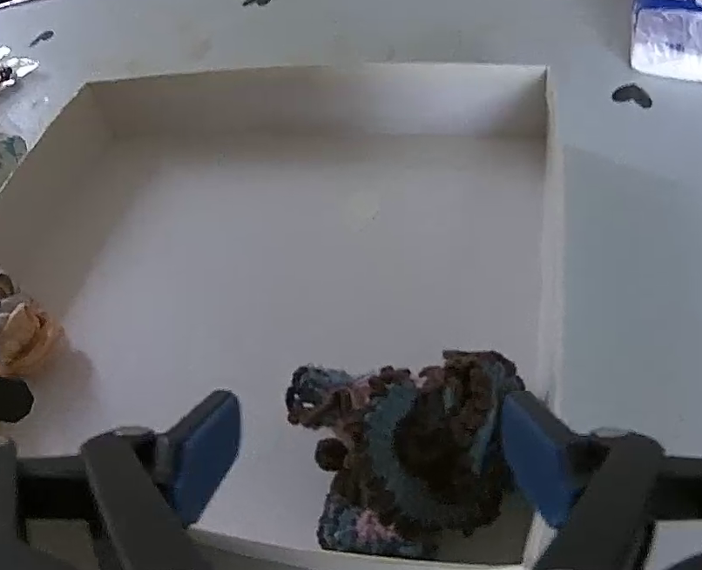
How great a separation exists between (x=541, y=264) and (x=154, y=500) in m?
0.271

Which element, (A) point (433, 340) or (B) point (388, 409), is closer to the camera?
(B) point (388, 409)

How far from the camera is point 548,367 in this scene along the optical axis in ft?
0.802

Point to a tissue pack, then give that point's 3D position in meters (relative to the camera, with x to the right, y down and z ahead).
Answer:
(695, 23), at (0.225, -0.169, 0.355)

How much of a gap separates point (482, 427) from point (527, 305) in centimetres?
10.5

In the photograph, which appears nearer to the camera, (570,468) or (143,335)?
(570,468)

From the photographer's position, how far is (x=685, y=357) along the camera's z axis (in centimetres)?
26.9

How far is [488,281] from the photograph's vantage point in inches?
12.46

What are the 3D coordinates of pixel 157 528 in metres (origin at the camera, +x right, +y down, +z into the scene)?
(-0.023, 0.029, 0.070)

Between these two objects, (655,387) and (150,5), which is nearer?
(655,387)

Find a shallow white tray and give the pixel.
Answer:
(329, 75)

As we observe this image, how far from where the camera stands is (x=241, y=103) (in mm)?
408

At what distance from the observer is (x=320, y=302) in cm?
32.6

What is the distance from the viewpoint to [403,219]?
351 mm

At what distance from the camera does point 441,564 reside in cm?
21.7

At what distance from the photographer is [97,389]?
0.316m

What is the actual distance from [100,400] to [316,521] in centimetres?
13.2

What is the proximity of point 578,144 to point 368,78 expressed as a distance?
0.133 metres

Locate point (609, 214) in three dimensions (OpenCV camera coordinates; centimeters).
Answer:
(14.0, -3.7, 33.1)
